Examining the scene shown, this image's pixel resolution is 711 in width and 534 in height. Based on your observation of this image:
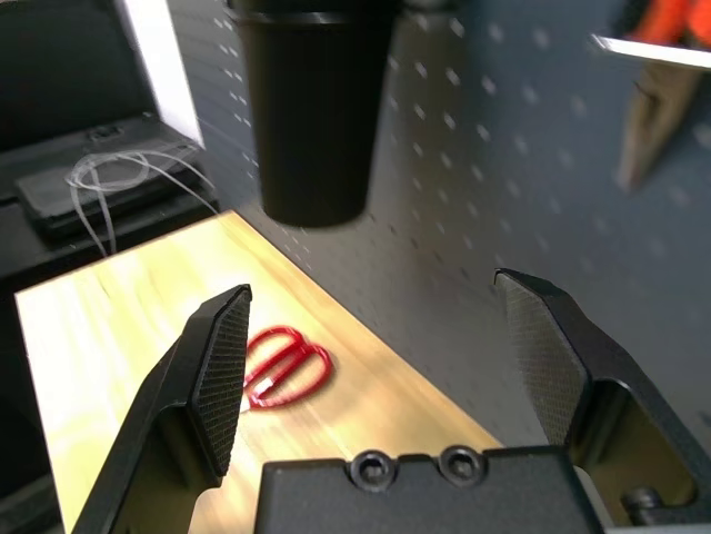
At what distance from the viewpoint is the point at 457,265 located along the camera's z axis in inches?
11.59

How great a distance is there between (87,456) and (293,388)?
0.164 m

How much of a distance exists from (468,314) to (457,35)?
175 mm

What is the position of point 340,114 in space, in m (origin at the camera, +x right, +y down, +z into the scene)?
(-0.004, -0.068, 0.195)

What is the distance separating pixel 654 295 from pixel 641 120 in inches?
3.41

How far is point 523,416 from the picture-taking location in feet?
0.993

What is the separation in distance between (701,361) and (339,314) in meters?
0.298

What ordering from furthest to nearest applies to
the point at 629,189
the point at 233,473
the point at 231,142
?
the point at 231,142 > the point at 233,473 > the point at 629,189

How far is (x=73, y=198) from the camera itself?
2.313ft

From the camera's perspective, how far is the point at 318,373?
385 millimetres

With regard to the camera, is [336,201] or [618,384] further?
[336,201]

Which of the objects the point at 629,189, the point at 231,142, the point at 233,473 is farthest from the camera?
the point at 231,142

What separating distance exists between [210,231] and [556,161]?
44.4 centimetres

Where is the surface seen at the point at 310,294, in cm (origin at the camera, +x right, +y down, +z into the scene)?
(-4.1, 2.9, 46.4)

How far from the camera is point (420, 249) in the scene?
31.7cm

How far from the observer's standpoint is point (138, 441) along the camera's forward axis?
0.239ft

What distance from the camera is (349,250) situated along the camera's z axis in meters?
0.396

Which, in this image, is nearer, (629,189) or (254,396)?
(629,189)

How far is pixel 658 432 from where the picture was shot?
6.9cm

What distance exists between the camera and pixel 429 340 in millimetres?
352

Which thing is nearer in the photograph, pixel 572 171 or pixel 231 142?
pixel 572 171

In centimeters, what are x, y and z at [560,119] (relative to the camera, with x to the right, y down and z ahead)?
(9.8, -6.8, 20.2)

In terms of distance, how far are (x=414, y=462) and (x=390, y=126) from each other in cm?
25.7
